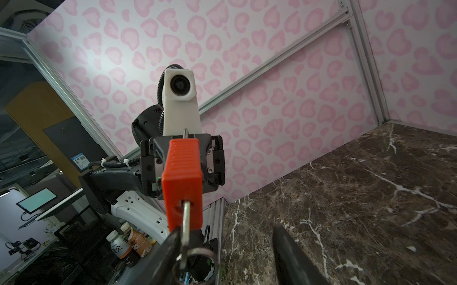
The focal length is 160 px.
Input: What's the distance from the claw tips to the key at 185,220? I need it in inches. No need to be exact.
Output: about 1 inch
